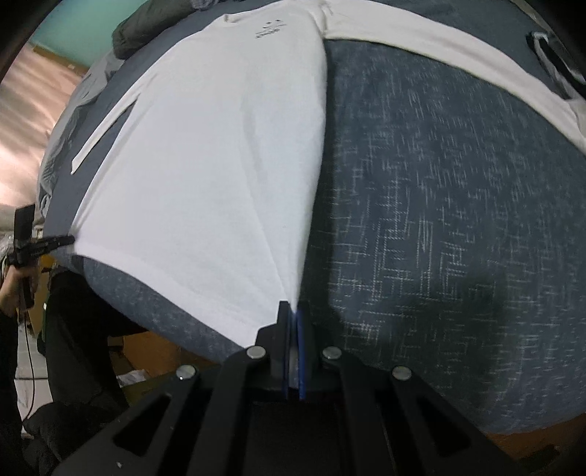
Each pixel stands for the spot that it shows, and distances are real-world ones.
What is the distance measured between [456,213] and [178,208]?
25.1 cm

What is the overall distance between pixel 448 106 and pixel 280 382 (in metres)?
0.250

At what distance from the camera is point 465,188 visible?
0.405 feet

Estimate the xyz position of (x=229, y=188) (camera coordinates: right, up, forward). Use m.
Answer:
(-0.058, 0.058, 0.196)

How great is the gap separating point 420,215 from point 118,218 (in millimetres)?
373

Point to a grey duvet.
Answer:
[146,26]

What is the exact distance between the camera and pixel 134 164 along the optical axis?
0.911ft

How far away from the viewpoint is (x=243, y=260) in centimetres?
17.6

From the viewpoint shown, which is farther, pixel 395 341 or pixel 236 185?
pixel 236 185

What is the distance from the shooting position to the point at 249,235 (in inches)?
7.02

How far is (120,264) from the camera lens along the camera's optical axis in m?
0.240

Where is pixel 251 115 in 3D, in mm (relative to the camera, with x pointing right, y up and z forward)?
(-45, 147, 208)

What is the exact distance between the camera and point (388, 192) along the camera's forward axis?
0.472 ft

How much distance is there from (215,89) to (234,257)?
251 millimetres

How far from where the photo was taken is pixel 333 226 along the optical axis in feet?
0.507

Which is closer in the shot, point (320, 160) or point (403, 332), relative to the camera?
point (403, 332)

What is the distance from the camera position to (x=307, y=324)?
4.07 inches

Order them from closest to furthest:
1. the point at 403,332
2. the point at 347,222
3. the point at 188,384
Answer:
1. the point at 188,384
2. the point at 403,332
3. the point at 347,222
